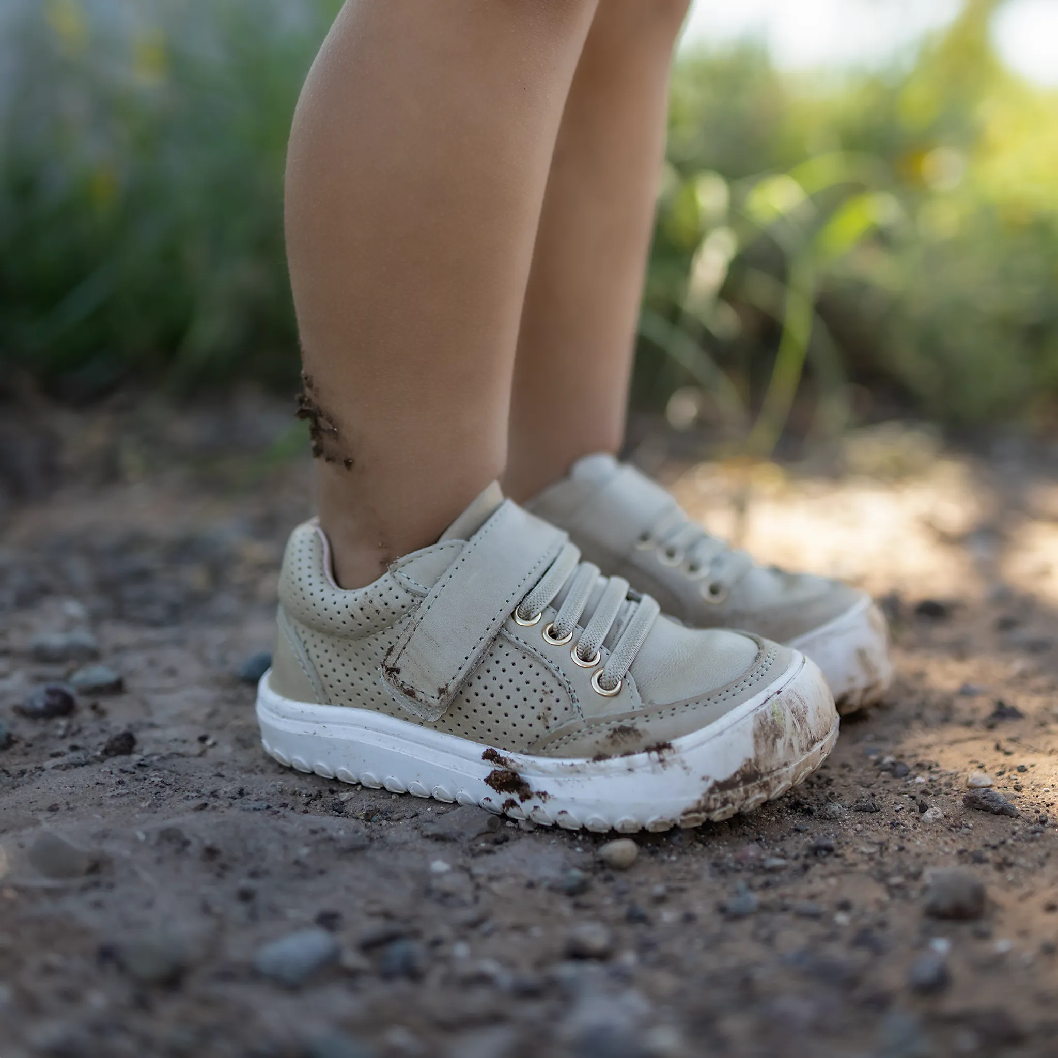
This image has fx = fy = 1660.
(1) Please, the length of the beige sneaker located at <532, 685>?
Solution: roughly 0.152m
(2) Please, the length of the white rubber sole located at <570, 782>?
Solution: roughly 0.147m
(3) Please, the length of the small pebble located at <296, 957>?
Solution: roughly 0.019m
